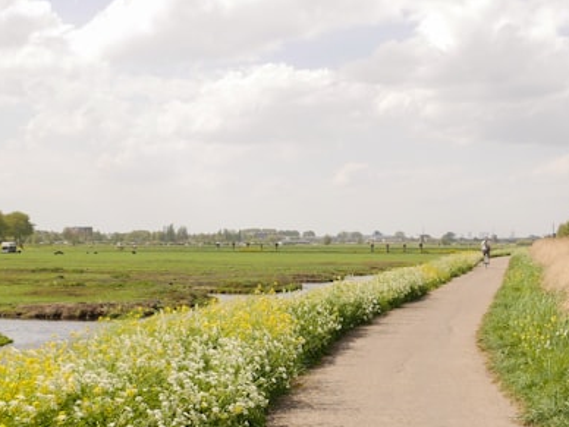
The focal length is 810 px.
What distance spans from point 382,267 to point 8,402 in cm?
6942

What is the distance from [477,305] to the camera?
90.0 feet

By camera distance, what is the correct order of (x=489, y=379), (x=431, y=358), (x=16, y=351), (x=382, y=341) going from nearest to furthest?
(x=16, y=351), (x=489, y=379), (x=431, y=358), (x=382, y=341)

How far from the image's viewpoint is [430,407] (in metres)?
10.9

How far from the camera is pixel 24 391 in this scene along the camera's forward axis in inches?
296

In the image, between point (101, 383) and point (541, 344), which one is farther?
point (541, 344)

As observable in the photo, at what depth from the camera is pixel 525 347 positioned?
13931 mm

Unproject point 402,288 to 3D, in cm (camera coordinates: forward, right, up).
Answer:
(3000, 446, -285)

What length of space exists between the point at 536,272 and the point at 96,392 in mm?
32417

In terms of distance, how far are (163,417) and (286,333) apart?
659 cm

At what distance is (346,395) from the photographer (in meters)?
11.9

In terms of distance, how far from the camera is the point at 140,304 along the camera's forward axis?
39664 mm

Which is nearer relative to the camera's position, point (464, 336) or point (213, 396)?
point (213, 396)

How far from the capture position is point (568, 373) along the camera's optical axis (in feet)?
36.1

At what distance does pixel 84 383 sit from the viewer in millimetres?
8066

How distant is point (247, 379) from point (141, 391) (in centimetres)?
187

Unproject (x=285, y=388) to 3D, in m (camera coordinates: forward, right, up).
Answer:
(11.99, 0.02, -2.64)

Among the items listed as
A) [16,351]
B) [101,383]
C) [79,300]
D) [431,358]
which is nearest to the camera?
[101,383]

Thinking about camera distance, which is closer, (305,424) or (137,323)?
(305,424)

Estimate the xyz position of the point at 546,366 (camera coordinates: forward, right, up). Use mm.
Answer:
(11849, 3962, -2311)

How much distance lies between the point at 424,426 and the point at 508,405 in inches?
71.6

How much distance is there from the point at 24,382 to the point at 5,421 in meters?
0.86

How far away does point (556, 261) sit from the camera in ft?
107
